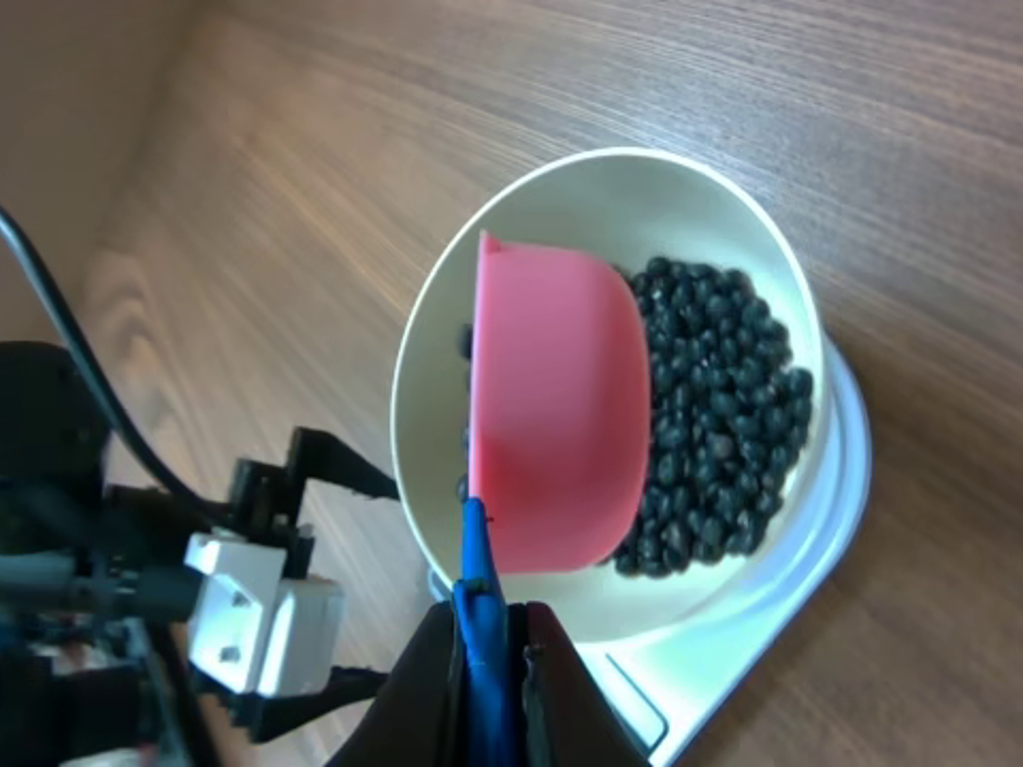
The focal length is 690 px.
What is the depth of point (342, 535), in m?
0.457
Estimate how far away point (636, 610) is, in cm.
24.2
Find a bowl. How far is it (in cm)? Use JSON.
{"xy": [631, 205], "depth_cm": 25.7}
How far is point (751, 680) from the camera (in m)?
0.277
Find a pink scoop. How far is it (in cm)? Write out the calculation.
Location: (559, 427)
Endpoints: (559, 250), (559, 569)
Size in pixels = 569 − 250 = 319 px
Physical size ≈ 6.6 cm
Depth = focal length × physical size ÷ size in pixels = 690 × 6.6 ÷ 319 = 14.3 cm
